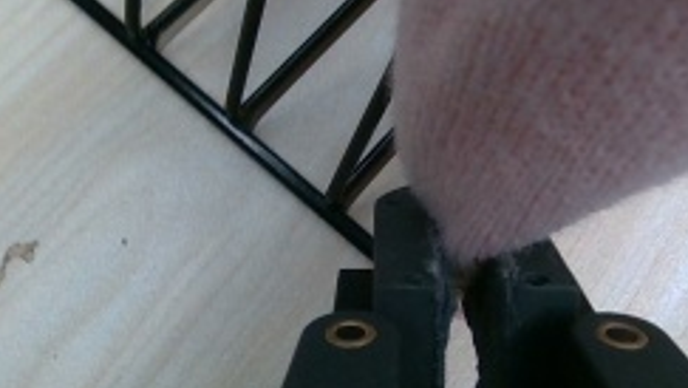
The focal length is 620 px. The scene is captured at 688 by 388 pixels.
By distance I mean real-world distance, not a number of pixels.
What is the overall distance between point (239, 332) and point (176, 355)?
0.58 inches

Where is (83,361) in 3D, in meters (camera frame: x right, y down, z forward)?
(-0.058, 0.038, 0.143)

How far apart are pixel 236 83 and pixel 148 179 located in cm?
3.4

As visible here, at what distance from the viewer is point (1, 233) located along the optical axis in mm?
150

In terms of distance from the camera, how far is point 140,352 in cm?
14.3

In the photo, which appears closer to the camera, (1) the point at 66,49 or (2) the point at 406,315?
(2) the point at 406,315

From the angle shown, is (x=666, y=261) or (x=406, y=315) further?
(x=666, y=261)

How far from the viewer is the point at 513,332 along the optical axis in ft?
0.252

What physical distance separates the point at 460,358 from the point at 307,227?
4.7 cm

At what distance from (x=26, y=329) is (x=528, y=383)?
0.117 m

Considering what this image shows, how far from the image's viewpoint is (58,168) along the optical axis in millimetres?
153

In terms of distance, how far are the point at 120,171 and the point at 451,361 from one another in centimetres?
9.0

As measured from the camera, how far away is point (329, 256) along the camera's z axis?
147mm

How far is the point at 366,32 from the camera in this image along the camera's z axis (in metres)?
0.160

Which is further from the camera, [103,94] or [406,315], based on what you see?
[103,94]

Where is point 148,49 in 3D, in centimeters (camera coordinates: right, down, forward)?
(-4.8, -3.6, 15.6)

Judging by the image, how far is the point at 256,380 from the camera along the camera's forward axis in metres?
0.141

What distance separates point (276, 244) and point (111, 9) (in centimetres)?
7.5

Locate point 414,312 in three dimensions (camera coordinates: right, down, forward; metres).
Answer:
(0.009, 0.016, 0.080)

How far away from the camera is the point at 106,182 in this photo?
15.2cm

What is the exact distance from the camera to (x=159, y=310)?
14.5 cm
